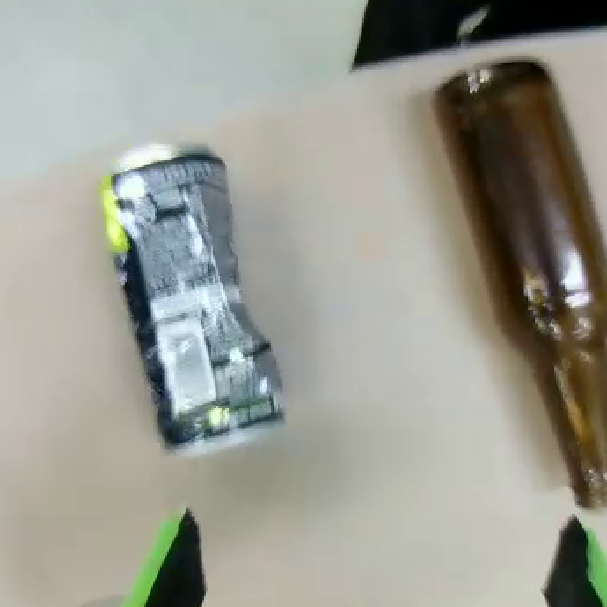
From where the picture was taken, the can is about 9.2 inches away.
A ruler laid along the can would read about 4.6 inches.
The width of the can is 1.7 inches.
